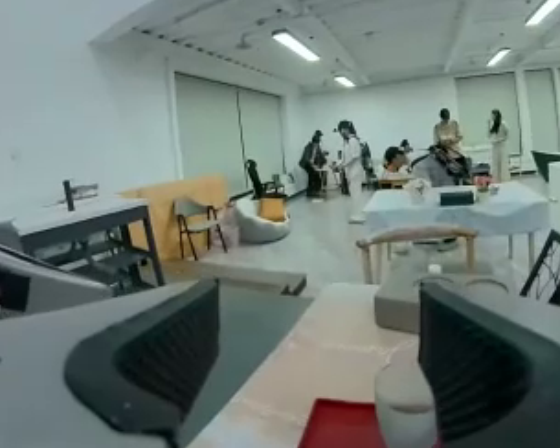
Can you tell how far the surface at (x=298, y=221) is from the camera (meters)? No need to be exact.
4.5 metres
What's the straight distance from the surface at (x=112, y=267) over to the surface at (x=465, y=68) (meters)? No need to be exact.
5.6 metres
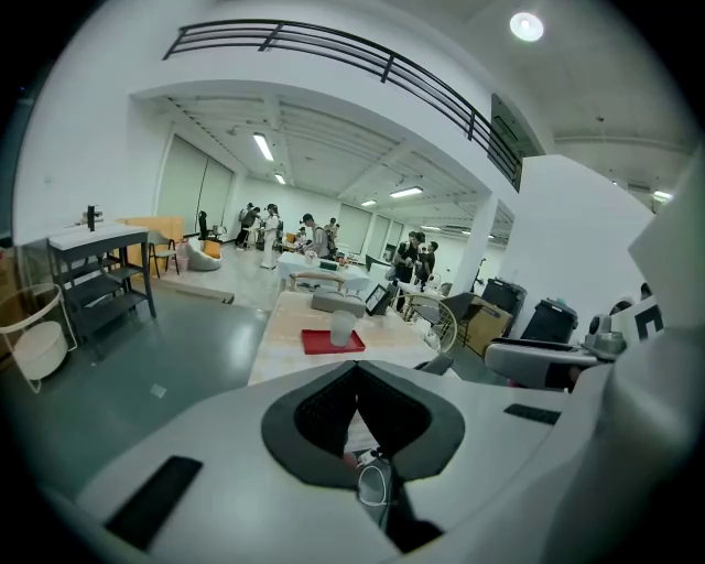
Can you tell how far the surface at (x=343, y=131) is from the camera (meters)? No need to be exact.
2.0 metres
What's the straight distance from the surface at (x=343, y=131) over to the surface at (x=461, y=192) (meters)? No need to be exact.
2.7 metres
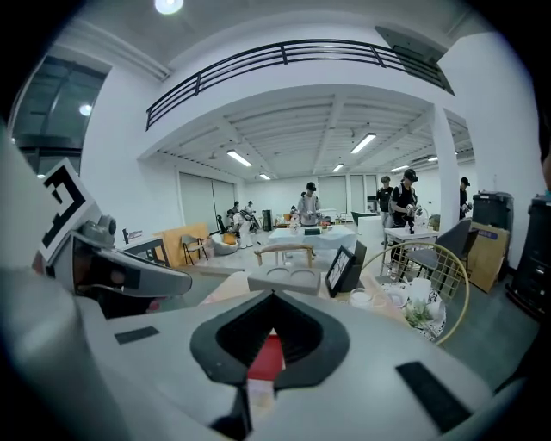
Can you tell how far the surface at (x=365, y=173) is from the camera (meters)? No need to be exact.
4.6 metres
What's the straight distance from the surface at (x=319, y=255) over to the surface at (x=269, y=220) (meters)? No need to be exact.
3.0 metres
